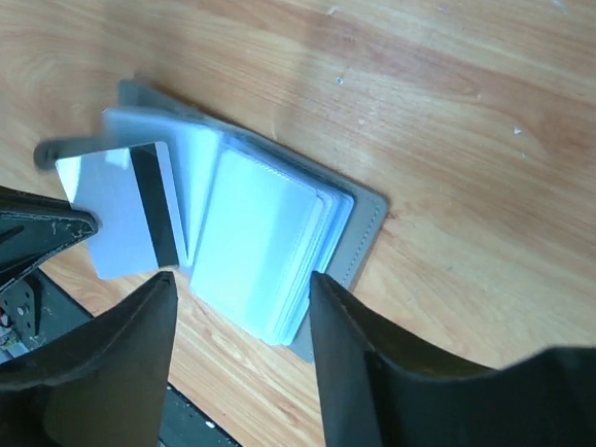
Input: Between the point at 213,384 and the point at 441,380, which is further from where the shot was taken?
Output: The point at 213,384
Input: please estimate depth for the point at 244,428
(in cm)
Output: About 30 cm
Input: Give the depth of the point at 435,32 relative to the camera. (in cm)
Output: About 17 cm
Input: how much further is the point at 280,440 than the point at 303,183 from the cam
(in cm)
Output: About 9 cm
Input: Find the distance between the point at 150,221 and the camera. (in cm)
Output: About 23 cm
